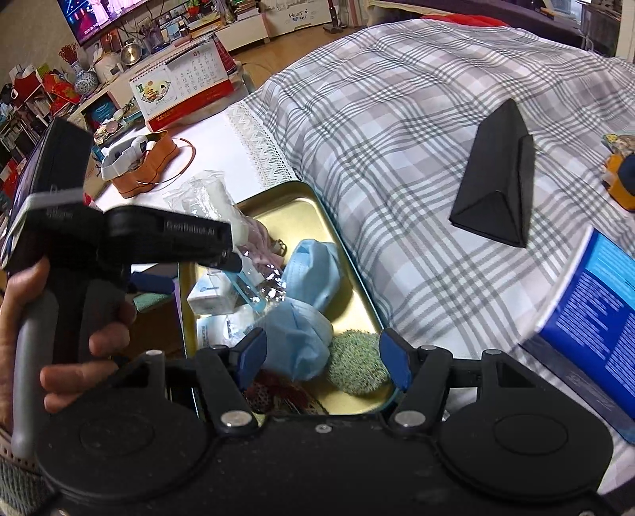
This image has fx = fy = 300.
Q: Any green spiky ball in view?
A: yes
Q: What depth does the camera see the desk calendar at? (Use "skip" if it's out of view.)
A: 59.2 cm
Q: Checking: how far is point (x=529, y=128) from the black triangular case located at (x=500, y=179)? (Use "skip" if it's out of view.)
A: 19.9 cm
